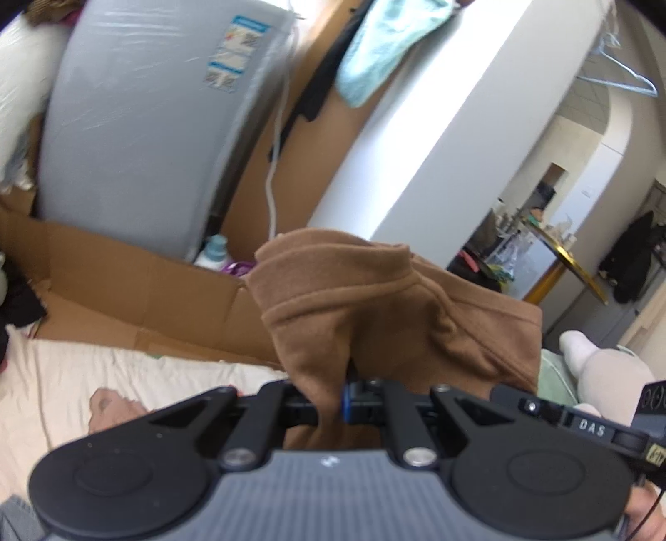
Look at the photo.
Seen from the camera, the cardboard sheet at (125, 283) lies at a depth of 59.1 centimeters.
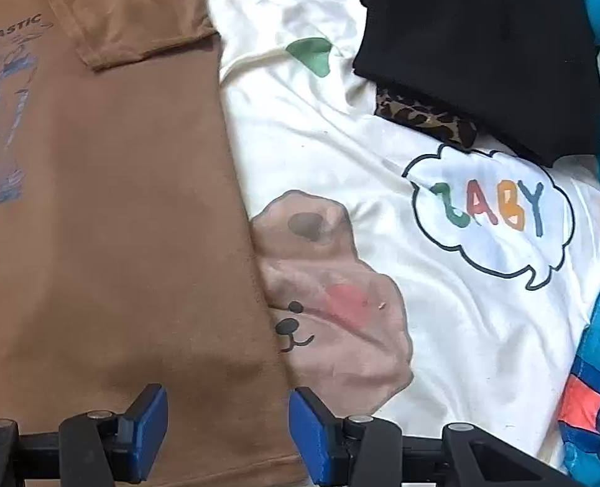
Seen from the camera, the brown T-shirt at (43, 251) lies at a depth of 30.8 centimeters.
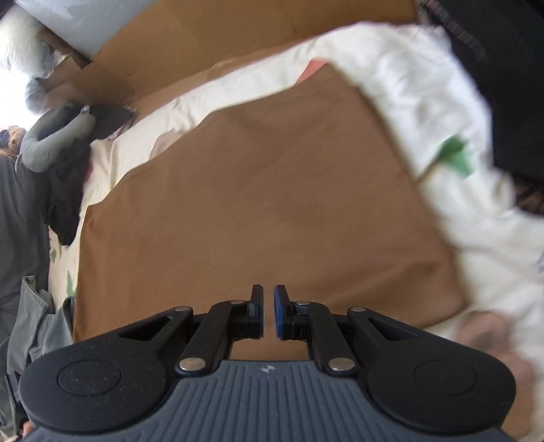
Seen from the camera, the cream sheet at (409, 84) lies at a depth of 25.2 centimeters.
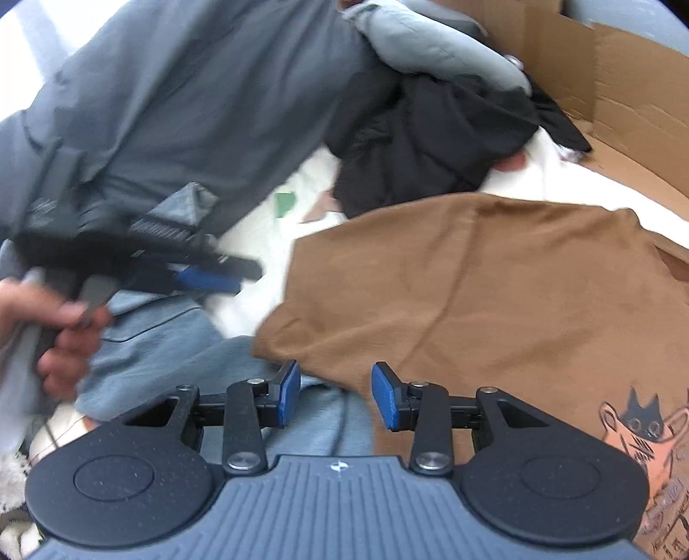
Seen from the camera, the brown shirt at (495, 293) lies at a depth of 25.7 centimeters.
